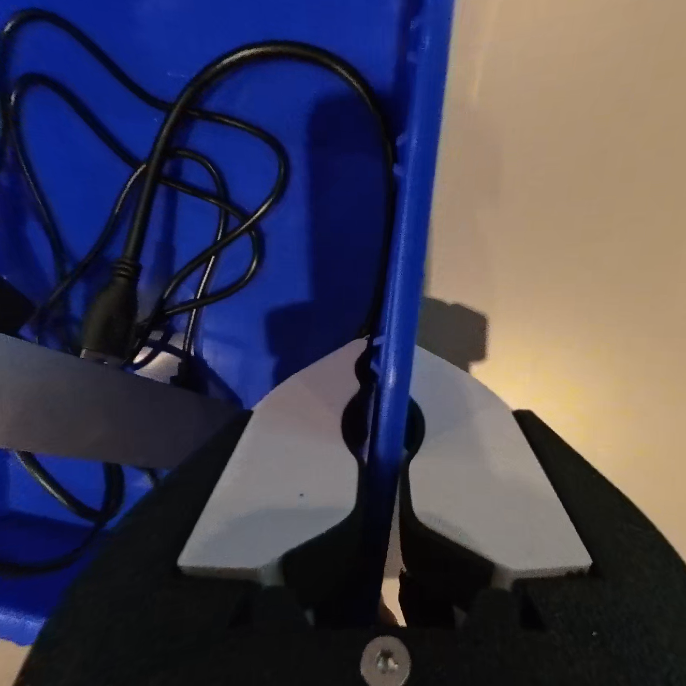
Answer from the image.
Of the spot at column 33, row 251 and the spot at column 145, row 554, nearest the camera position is the spot at column 145, row 554.
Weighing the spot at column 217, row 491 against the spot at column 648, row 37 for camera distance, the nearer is the spot at column 217, row 491.
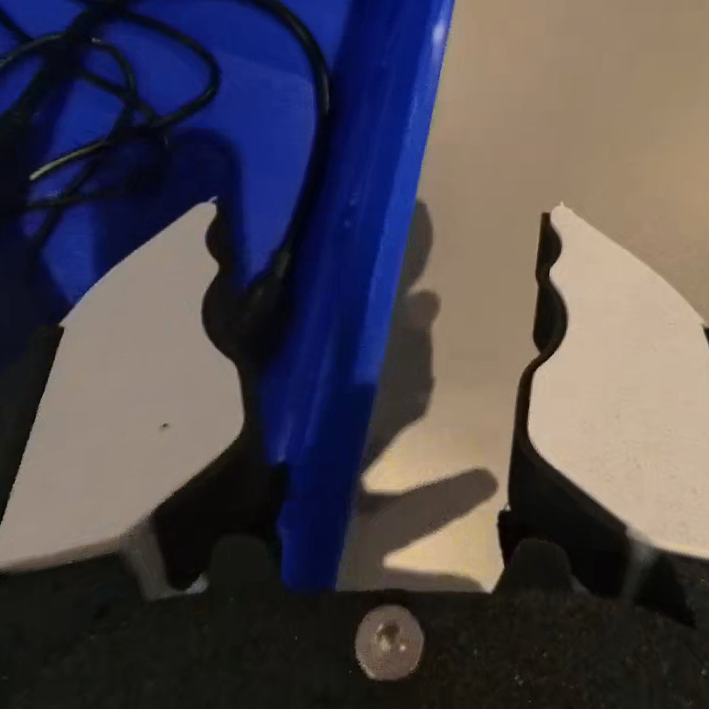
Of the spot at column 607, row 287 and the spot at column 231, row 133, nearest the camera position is the spot at column 607, row 287.
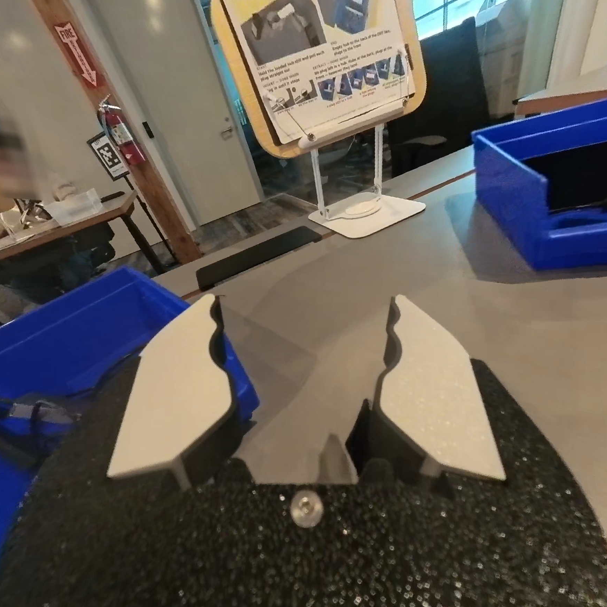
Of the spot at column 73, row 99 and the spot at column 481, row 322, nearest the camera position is the spot at column 481, row 322.
